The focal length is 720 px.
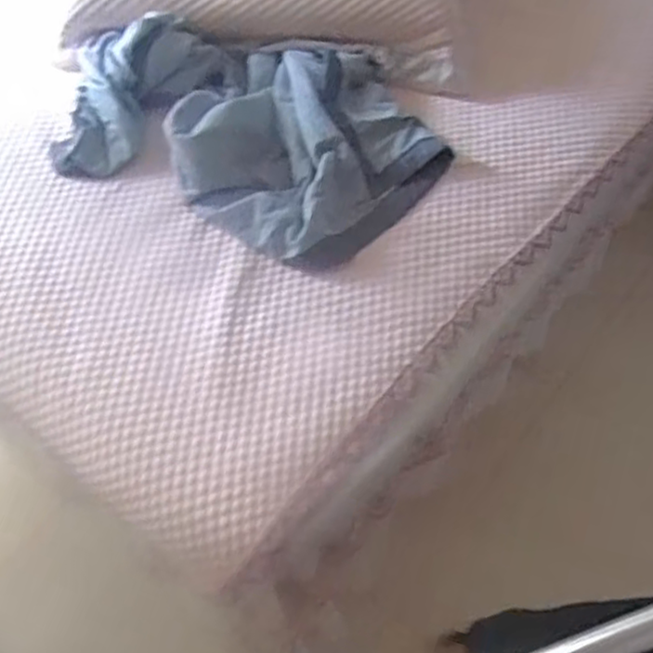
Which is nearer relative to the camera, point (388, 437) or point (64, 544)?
point (388, 437)

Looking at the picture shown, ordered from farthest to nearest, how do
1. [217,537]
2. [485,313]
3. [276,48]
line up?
[276,48], [485,313], [217,537]

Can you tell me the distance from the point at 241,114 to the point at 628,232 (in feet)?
3.216

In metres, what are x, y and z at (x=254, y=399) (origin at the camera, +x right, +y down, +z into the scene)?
(-0.095, 0.096, 0.943)

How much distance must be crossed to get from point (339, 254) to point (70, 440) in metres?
0.463

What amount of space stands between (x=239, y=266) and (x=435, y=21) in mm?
580

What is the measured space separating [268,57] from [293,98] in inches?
4.52

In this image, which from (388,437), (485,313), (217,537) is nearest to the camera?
(217,537)

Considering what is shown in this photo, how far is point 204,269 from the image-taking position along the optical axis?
3.442ft

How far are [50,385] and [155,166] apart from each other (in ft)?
1.698

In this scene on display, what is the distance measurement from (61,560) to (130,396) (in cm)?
35.4

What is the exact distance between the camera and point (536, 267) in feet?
3.722

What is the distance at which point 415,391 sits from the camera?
100.0 centimetres

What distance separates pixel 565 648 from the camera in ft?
1.507

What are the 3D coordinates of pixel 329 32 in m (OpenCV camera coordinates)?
(0.003, -0.499, 1.227)

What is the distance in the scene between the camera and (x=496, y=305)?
3.551 ft

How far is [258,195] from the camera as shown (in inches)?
42.95

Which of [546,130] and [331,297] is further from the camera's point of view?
[546,130]

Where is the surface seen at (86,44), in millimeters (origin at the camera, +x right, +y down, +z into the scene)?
(-405, -476, 1180)

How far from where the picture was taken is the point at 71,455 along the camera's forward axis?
3.003 ft

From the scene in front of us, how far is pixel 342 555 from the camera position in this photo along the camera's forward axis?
0.951 meters

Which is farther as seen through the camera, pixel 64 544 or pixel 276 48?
pixel 276 48

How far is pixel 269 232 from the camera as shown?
1.071 m
